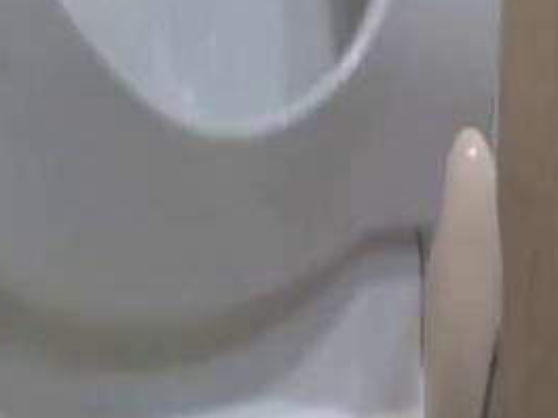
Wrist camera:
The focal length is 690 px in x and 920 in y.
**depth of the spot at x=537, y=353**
About 28.5 in from the camera.

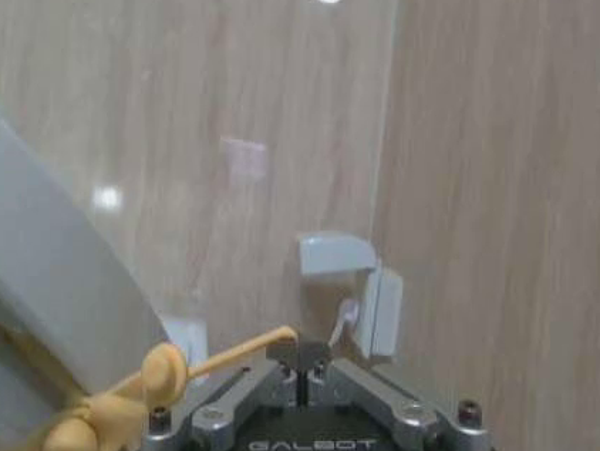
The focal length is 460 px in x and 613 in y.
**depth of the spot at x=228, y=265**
About 24.5 in from the camera.

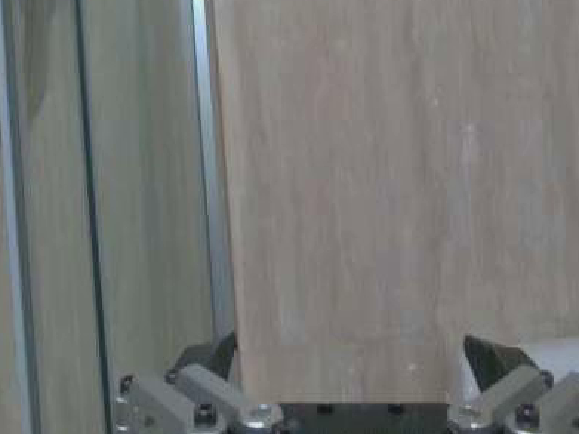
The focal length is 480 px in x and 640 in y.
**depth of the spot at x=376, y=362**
About 32.8 in from the camera.

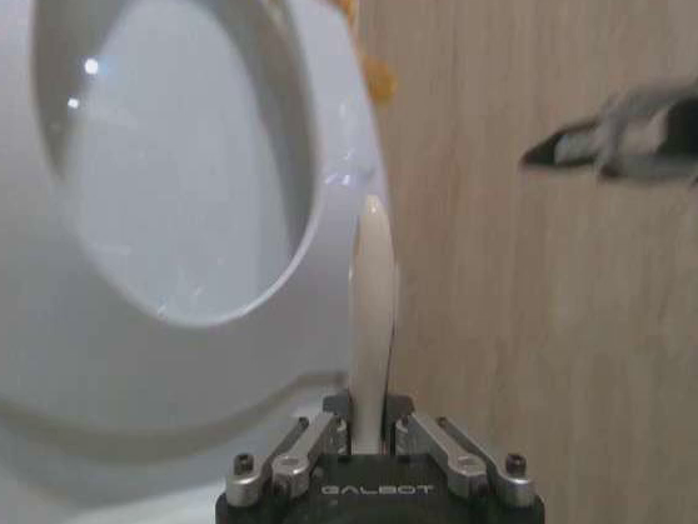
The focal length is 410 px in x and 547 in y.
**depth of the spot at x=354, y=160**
About 15.0 in from the camera.

